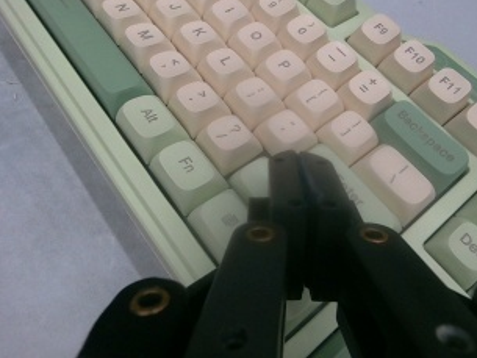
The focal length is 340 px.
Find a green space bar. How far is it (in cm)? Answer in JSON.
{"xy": [108, 74], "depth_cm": 12.4}
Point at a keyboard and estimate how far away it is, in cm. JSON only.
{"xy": [210, 75], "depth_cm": 13.1}
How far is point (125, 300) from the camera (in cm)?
5.9
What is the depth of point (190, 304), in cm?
6.1
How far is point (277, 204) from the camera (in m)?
0.079
